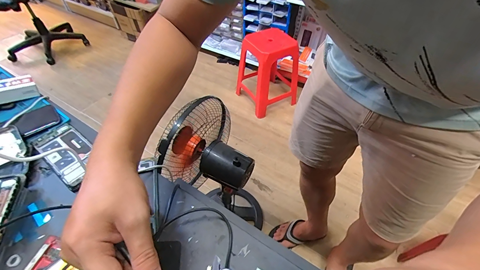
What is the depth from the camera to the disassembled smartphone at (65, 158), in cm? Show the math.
Opposite edges: (34, 138), (78, 190)
Actual size parallel to the image plane: about 12.3 cm
Size in pixels = sqrt((78 - 34)^2 + (190 - 138)^2) = 68 px
Focal length: about 240 px
Distance from the camera = focal length * actual size / size in pixels = 240 * 12.3 / 68 = 43.4 cm
